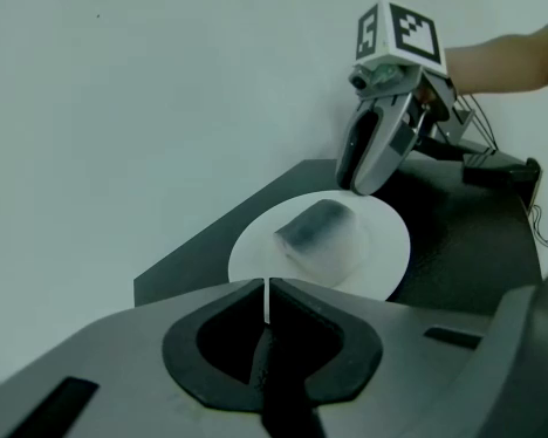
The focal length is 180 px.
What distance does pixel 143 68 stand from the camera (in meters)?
0.15

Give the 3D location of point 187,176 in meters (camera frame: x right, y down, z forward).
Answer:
(-0.129, -0.062, 0.241)

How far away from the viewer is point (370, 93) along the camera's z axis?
0.16m

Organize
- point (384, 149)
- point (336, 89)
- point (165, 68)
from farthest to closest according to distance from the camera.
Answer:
1. point (336, 89)
2. point (165, 68)
3. point (384, 149)

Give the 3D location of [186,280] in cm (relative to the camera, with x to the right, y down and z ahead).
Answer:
(-9.7, 7.2, 18.4)

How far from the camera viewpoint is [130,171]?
0.18m

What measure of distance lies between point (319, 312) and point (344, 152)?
0.587ft

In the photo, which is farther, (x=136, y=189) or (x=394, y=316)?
(x=136, y=189)

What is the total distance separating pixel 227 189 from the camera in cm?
29.4

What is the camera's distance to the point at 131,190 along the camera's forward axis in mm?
185

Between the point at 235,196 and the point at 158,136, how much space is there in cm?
15.9

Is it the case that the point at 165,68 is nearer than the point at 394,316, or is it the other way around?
the point at 394,316

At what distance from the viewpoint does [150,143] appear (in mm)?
192

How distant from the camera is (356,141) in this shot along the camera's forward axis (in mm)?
187

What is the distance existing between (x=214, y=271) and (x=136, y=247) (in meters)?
0.12

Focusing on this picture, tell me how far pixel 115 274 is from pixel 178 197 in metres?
0.14

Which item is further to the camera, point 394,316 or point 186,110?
point 186,110

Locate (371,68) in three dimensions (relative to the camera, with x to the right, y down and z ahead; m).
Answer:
(0.106, -0.152, 0.132)

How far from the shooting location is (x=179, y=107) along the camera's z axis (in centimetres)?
21.0

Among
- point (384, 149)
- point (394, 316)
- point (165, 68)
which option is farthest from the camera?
point (165, 68)

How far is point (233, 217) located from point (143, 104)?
21.2cm

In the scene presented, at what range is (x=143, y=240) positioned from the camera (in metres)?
0.21
